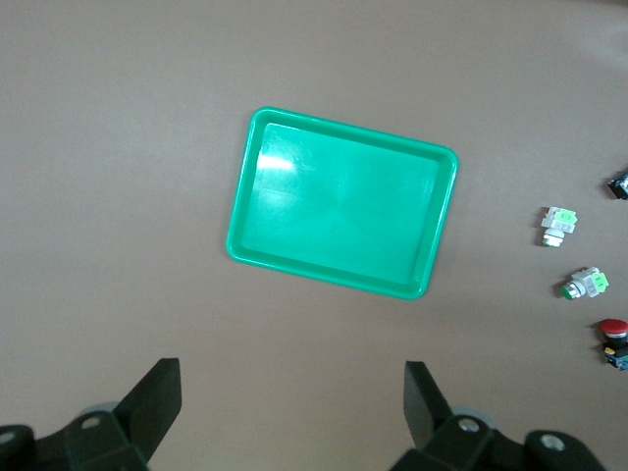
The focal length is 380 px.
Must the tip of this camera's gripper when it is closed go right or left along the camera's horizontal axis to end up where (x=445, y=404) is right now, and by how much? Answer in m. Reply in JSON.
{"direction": "right", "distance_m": 0.051}

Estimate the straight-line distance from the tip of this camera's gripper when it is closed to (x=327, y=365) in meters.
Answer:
0.529

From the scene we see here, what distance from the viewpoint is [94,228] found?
64.6cm

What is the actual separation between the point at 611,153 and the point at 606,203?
0.082 meters

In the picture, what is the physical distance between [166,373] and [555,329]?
70.7 cm

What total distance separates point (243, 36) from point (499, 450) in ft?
2.151

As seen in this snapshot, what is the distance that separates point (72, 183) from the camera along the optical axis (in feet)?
2.092

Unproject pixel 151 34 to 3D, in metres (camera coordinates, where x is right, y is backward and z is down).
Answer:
(-0.267, -0.608, -0.331)

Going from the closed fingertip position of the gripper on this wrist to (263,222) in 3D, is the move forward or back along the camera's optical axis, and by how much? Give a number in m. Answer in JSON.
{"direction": "forward", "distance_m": 0.476}

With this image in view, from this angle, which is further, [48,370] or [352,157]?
[48,370]

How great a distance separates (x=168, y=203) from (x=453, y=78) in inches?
20.16

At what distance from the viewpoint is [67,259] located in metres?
0.653

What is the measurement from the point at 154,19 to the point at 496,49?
54.9 centimetres

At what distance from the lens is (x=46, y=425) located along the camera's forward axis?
2.261 feet

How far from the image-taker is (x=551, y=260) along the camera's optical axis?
64.1 centimetres

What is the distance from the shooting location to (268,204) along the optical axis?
63.7cm

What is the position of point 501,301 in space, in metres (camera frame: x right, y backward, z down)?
(0.318, -0.650, 0.107)

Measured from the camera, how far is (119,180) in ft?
2.087

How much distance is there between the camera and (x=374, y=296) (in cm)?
65.2

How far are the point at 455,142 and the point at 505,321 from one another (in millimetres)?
318

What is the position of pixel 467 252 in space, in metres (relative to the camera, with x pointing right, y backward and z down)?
(0.254, -0.642, 0.022)

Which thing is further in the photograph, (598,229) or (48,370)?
(48,370)

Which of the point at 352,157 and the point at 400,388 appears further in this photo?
the point at 400,388

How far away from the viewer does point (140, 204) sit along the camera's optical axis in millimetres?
641

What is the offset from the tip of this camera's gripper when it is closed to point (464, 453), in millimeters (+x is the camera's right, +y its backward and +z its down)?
(47, 71, -10)
